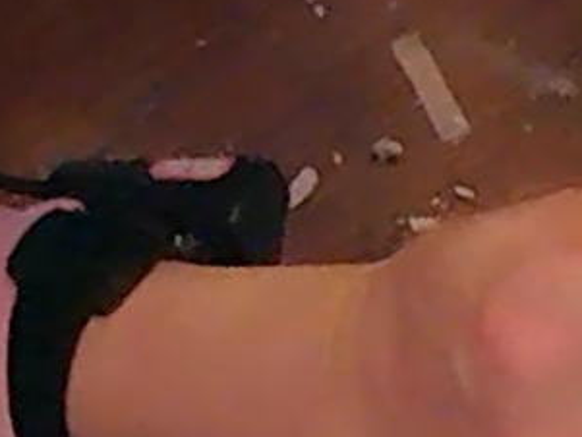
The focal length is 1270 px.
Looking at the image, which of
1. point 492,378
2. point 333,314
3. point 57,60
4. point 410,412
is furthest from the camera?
point 57,60

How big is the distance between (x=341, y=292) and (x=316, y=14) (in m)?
0.346

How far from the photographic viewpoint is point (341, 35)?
0.611 m

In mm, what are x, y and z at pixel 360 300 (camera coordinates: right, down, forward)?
(15, 18, 284)

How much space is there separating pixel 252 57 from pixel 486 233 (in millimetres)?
371

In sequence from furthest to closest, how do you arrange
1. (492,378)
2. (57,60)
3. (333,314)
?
(57,60)
(333,314)
(492,378)

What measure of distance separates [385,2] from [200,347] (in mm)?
349

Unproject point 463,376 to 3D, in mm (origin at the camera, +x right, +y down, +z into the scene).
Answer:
(31, 28, 230)

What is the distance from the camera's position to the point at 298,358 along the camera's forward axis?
0.292 meters

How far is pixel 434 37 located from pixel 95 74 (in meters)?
0.161

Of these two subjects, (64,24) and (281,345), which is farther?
(64,24)

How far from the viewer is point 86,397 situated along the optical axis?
314 millimetres

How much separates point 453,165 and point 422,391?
34.8cm

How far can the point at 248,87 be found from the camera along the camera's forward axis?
59.8cm

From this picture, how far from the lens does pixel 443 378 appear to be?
0.779ft

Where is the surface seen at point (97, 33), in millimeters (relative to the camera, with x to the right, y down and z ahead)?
(-91, -87, 600)

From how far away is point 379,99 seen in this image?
1.973ft

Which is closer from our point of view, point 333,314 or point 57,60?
point 333,314

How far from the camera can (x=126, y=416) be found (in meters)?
0.311

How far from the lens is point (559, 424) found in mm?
212

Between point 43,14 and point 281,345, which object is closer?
point 281,345

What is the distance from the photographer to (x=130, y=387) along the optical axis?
30.9 cm

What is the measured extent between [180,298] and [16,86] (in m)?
0.301
